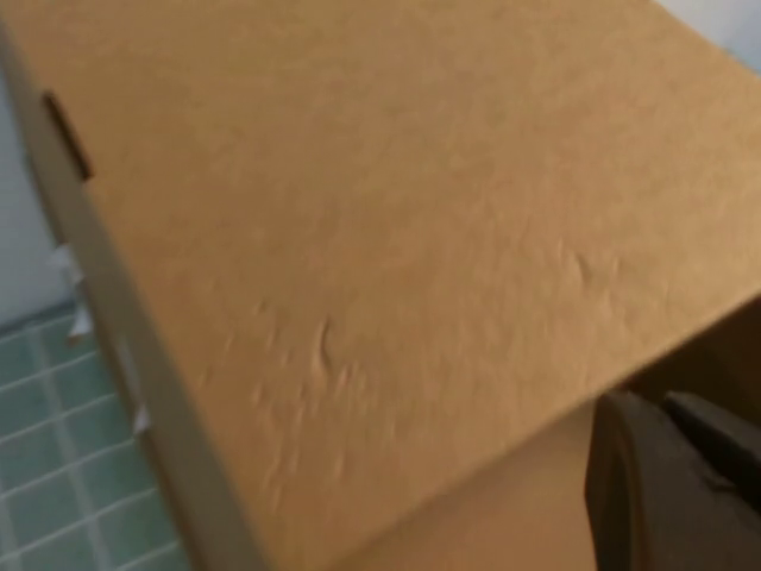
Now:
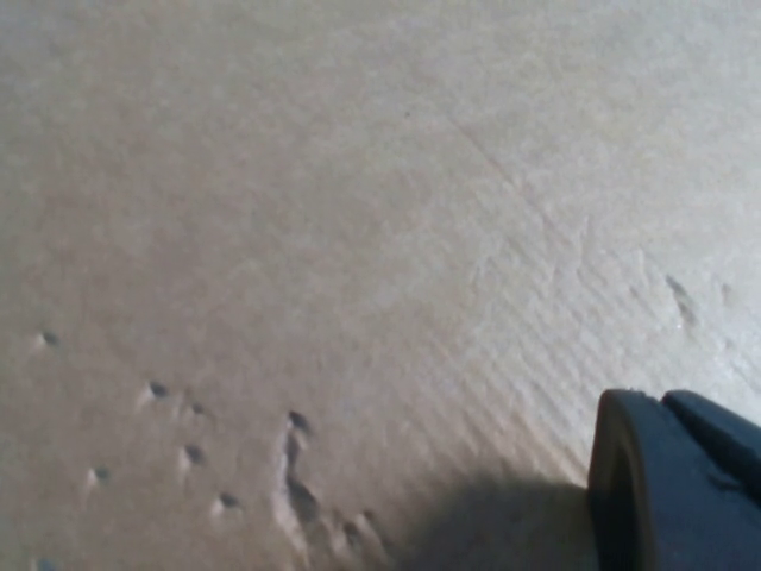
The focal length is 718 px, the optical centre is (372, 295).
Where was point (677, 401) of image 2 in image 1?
on the gripper
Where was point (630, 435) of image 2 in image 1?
on the gripper
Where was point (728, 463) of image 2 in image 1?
on the gripper
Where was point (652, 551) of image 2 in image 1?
on the gripper
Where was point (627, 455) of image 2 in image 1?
on the gripper
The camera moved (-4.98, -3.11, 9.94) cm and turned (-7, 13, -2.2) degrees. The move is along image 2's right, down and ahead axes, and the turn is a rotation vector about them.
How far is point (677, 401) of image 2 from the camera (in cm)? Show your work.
In image 1: it moves with the camera, so can't triangulate
Depth ≈ 11.0 cm
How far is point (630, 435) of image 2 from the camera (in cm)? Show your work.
In image 1: it moves with the camera, so can't triangulate
Depth ≈ 9.9 cm
